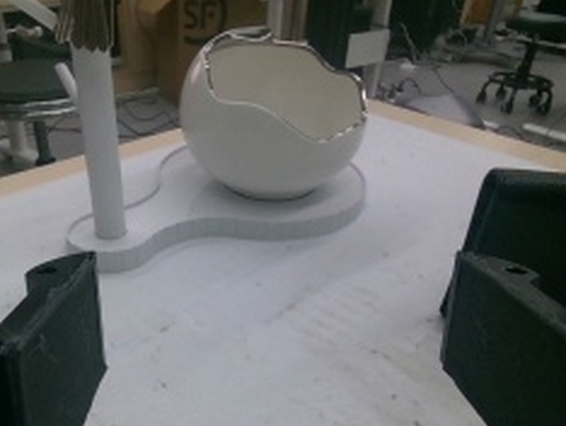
Is more or less of the cardboard box at (182, 15) found on the photo's right half than on its left half?
[A] less [B] more
Answer: A
If you pull the cardboard box at (182, 15) toward the centre of the photo, on which side of it are you, left or right?
[A] right [B] left
Answer: A
